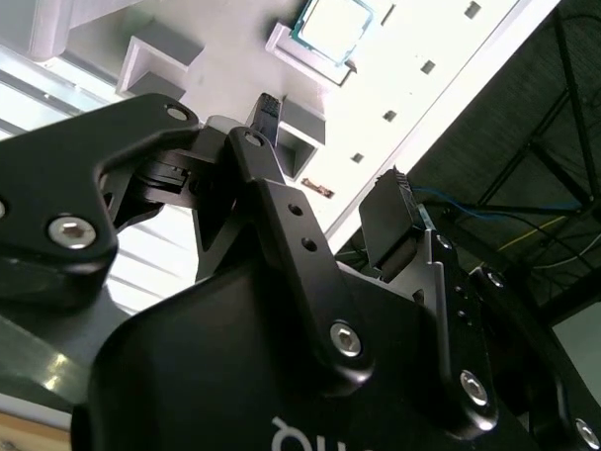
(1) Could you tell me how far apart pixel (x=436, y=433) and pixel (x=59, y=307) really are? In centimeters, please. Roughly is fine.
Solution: A string stretched from pixel (x=436, y=433) to pixel (x=59, y=307) would measure 7 cm.
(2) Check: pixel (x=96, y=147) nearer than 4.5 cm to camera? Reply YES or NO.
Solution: NO.
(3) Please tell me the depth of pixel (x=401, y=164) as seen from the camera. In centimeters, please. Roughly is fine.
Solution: The camera sees pixel (x=401, y=164) at a depth of 30 cm.
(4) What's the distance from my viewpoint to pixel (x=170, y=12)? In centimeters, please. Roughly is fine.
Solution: The distance between the lens and pixel (x=170, y=12) is 24 cm.
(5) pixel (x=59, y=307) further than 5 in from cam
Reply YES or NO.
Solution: NO.
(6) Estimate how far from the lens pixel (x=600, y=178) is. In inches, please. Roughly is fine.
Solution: The camera is separated from pixel (x=600, y=178) by 48 in.
